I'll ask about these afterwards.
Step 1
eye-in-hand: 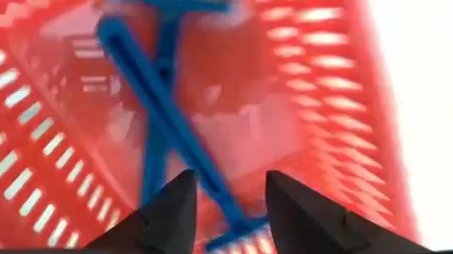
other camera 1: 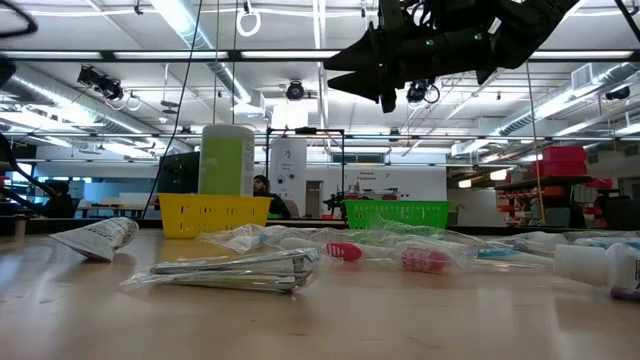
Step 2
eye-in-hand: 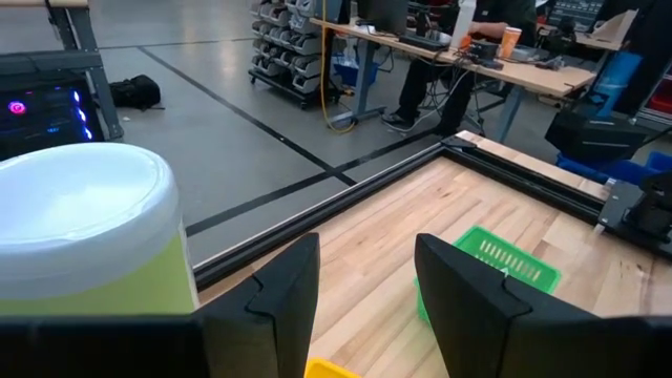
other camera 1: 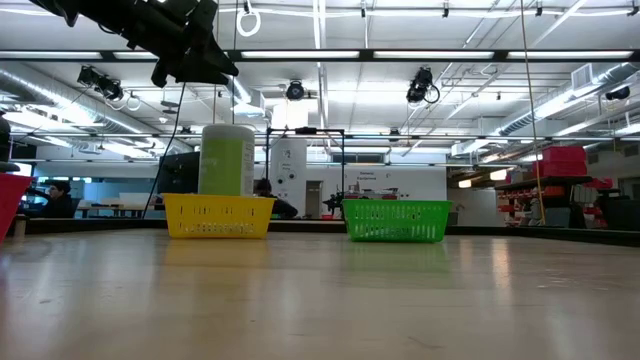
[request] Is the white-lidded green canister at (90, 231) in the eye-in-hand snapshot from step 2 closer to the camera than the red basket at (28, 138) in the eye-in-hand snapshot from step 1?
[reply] no
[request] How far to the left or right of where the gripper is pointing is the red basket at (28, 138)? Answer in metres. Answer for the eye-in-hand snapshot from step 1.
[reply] 0.075 m left
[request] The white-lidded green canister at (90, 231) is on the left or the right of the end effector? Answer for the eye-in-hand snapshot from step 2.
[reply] left
